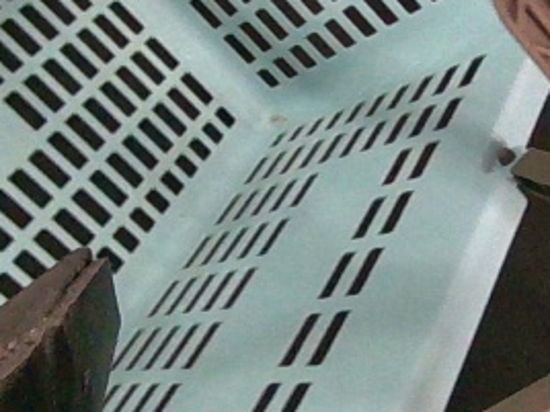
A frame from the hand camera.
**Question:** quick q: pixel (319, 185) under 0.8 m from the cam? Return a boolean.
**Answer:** true

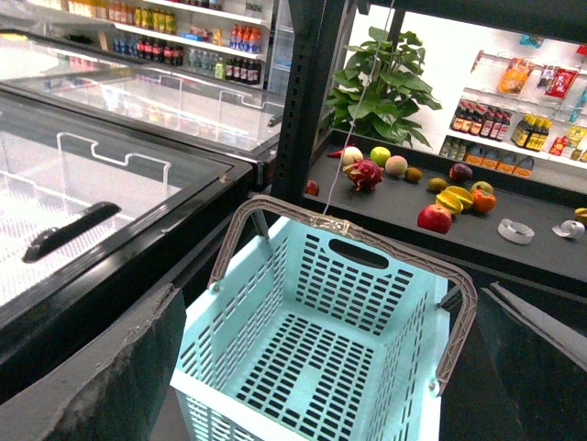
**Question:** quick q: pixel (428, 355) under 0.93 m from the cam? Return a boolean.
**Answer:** true

